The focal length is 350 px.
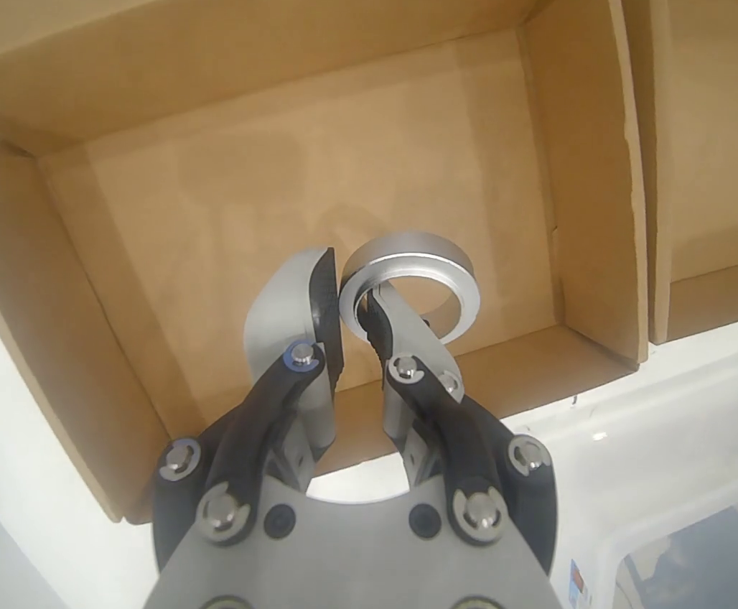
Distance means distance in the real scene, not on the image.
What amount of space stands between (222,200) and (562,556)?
0.44 metres

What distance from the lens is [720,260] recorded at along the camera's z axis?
0.859 feet

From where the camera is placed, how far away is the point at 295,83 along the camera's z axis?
0.625 feet

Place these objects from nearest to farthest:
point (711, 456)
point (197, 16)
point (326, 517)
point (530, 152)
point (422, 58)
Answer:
point (326, 517) < point (197, 16) < point (422, 58) < point (530, 152) < point (711, 456)

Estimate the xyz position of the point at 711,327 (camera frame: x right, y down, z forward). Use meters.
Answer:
(0.206, 0.015, 0.201)

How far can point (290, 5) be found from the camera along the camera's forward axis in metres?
0.14

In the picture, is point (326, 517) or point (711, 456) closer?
point (326, 517)

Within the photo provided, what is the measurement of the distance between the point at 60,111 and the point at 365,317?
18.8 cm

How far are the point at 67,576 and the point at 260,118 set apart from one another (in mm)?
431

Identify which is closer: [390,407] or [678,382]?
[390,407]

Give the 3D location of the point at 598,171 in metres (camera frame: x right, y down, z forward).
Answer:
(0.124, -0.071, 0.181)

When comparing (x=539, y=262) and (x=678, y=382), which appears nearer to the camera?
(x=539, y=262)

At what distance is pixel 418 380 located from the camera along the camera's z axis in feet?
0.29

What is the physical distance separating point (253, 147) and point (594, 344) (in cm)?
25.2

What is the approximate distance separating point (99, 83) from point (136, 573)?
380 millimetres

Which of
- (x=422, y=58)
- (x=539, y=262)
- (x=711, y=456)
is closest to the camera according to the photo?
(x=422, y=58)

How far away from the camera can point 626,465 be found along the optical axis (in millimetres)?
317

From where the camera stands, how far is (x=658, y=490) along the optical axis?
0.33 meters

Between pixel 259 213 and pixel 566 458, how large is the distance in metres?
0.32

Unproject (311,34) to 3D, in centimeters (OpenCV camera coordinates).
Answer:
(-2.9, -13.6, 16.0)

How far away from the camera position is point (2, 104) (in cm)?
13.8

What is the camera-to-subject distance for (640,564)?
1.128 feet

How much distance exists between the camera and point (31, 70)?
0.13m
